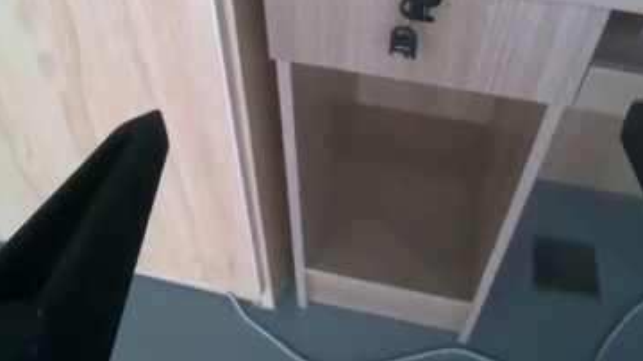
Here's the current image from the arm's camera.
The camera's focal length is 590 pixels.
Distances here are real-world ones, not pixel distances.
- Tell me how far it is between point column 431, row 99 and point column 533, row 149.
- Looks like 44 centimetres.
- Tell me how far it is between point column 417, row 176 and point column 299, row 224.
- Looks like 28 centimetres.
- Tell me how far it is between point column 165, row 306 and point column 236, row 122.
- Looks like 46 centimetres.
- Estimate how far from the lens point column 165, row 306 is.
- Point column 165, row 306 sits about 96 centimetres away.
- Assess if point column 417, row 176 is at a larger distance from the camera than point column 236, row 122. Yes or no?
- Yes.
- Can you see whether point column 431, row 99 or point column 299, row 224 is farther from the camera?
- That's point column 431, row 99.
- How far is point column 586, row 227 from where the picture was taken?
- Maybe 105 centimetres.
